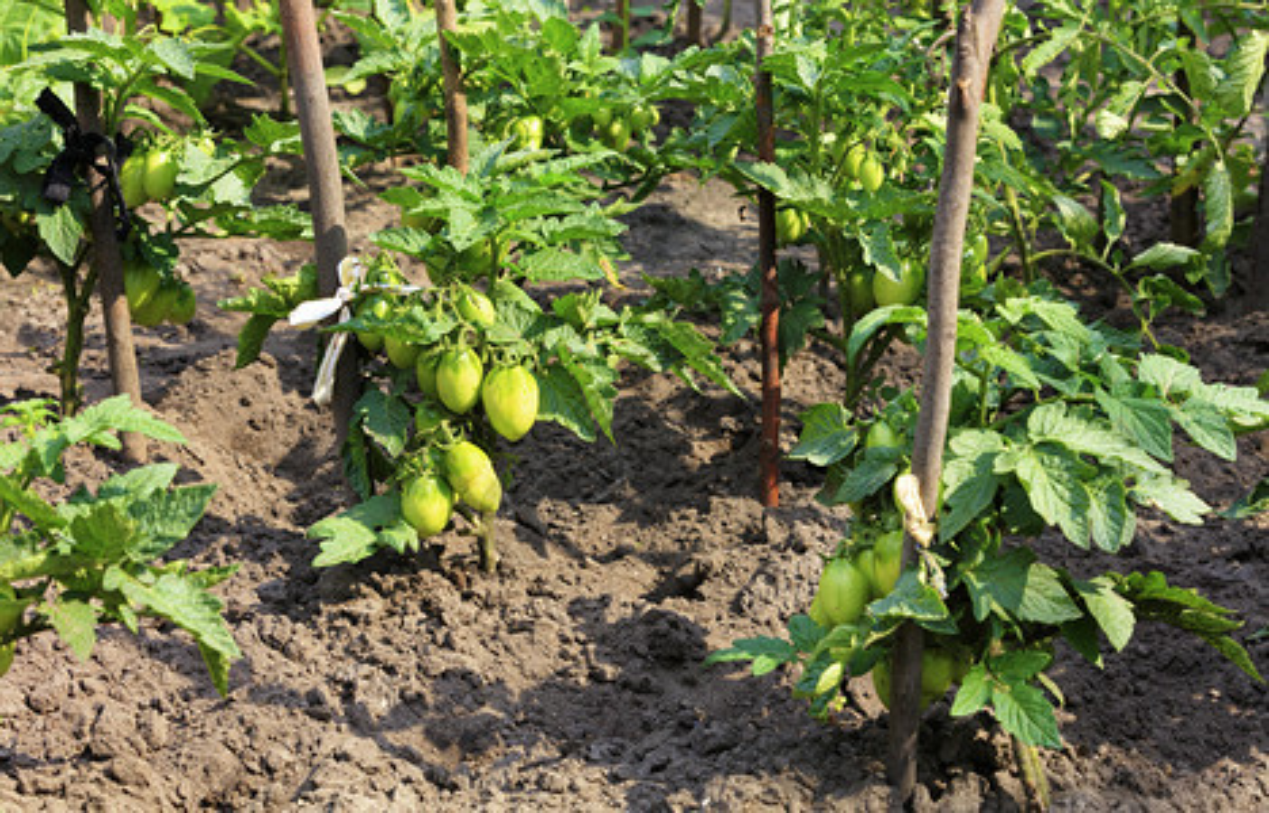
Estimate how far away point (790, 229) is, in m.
3.324
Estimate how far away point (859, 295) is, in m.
3.180
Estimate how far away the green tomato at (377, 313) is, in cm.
273.0
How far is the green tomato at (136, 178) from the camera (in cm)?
296.3
